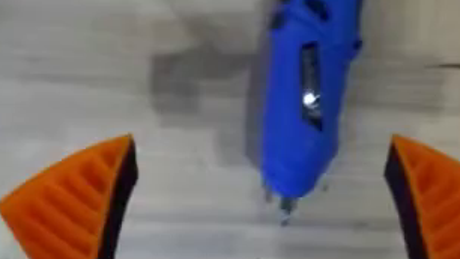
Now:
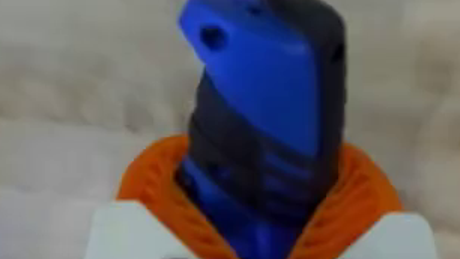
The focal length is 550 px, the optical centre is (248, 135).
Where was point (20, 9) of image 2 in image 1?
out of view
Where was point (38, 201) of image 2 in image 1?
out of view
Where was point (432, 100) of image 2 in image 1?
out of view
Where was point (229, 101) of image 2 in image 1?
moved
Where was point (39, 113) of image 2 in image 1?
out of view
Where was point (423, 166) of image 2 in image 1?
out of view
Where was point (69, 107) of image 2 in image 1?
out of view
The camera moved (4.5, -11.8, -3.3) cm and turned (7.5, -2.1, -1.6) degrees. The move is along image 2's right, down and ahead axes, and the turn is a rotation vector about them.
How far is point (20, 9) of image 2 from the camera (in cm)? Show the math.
Same point in image 1: out of view, so can't triangulate
Depth ≈ 34.3 cm
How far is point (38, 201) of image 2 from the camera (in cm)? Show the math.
Same point in image 1: out of view, so can't triangulate
Depth ≈ 36.7 cm
